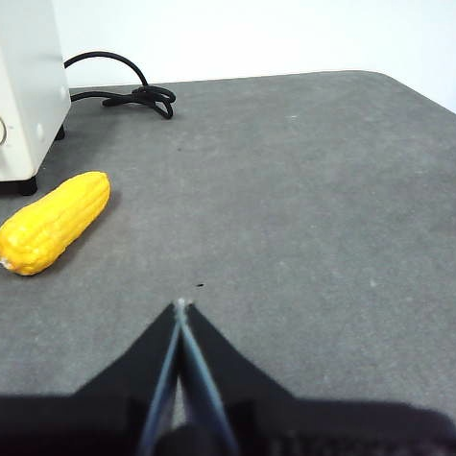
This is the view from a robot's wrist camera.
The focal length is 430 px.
Input: is a 8 cm opening between the fingers too small for the bumpy yellow corn cob at [53, 221]?
A. No
B. Yes
Output: A
Input: Move the bumpy yellow corn cob at [53, 221], not the camera: which way, horizontally, gets it centred in the image?
A. left
B. right
Output: B
